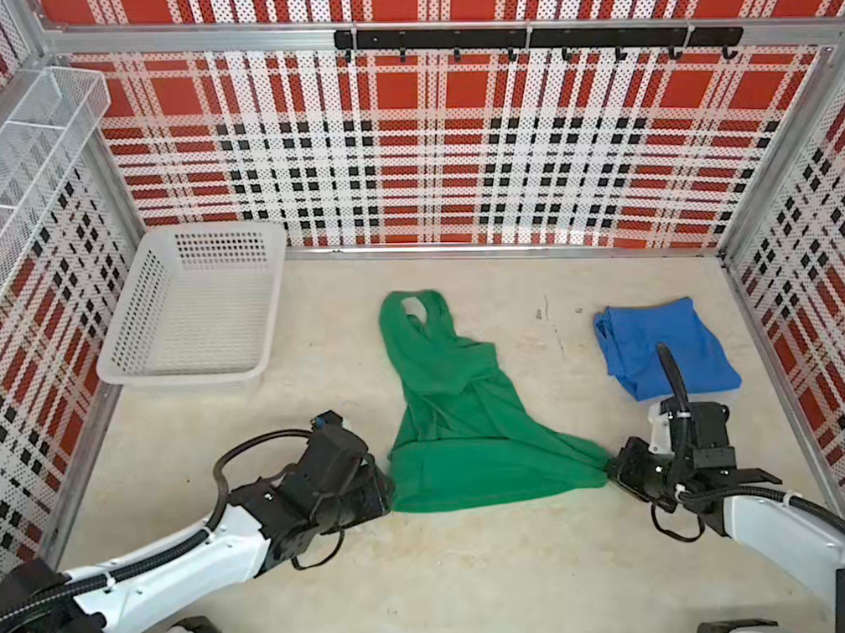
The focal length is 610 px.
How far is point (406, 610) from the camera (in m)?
0.821
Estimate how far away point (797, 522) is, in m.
0.550
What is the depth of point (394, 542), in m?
0.874
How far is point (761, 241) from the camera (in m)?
1.176
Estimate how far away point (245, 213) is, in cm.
122.0
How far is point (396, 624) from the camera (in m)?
0.807
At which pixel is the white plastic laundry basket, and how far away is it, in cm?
(197, 305), 115.2 cm
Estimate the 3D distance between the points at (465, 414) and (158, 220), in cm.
72.2
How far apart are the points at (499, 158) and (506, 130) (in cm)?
6.3
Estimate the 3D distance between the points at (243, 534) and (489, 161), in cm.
80.1
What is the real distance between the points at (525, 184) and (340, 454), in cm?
71.8
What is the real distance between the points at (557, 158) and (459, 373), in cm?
45.1
